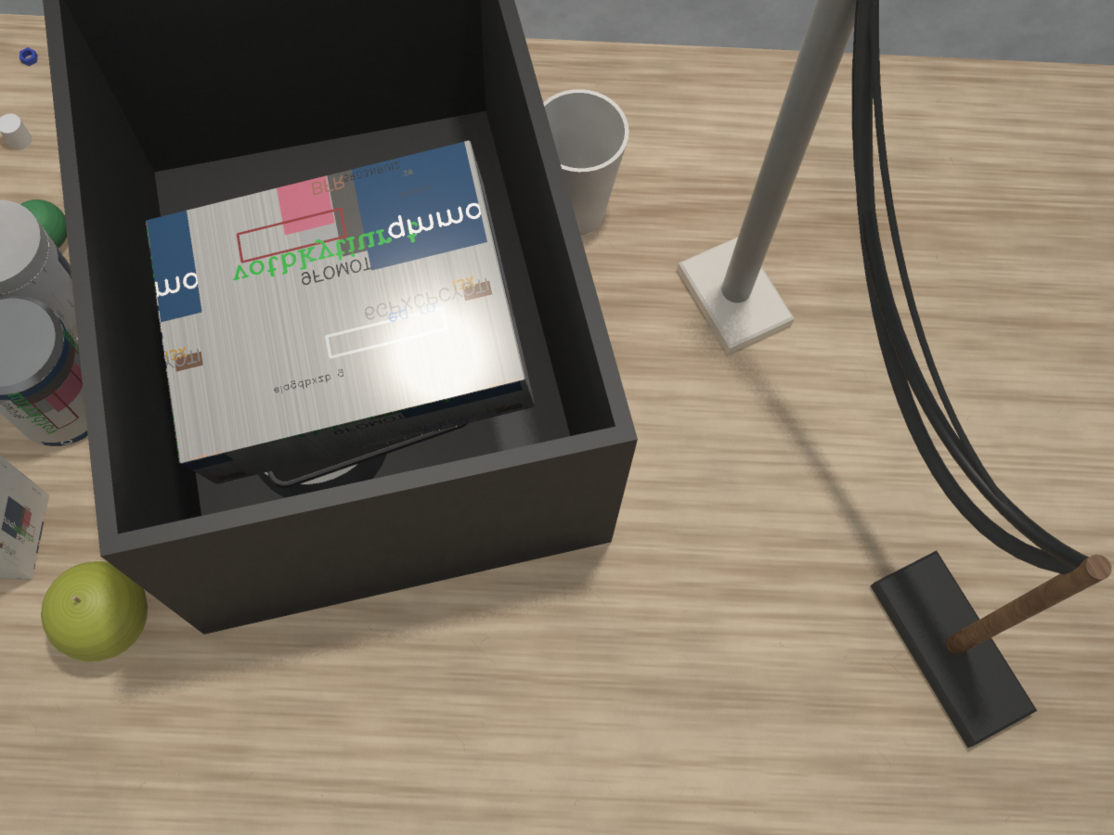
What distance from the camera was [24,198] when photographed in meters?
0.967

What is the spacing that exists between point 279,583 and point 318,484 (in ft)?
0.302

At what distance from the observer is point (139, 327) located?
0.800 m

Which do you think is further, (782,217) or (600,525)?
(782,217)

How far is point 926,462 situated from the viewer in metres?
0.748

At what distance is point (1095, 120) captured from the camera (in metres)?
1.021

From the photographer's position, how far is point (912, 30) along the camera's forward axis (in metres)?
1.428

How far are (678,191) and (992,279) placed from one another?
0.266 metres

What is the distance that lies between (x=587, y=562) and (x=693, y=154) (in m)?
0.366

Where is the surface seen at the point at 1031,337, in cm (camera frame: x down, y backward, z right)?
(-6.4, -94.4, 37.9)

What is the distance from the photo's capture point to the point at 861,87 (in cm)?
63.7

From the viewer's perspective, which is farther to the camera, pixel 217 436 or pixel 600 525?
pixel 600 525

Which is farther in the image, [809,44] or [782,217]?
[782,217]

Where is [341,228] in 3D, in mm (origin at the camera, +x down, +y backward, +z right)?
(-119, -745, -136)

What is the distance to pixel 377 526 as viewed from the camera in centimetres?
70.4

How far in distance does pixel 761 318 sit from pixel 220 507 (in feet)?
1.433

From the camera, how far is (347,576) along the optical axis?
31.12 inches

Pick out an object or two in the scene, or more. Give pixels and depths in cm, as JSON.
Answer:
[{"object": "cap", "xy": [15, 132], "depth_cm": 96.3}, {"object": "can", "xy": [40, 373], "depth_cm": 79.5}]
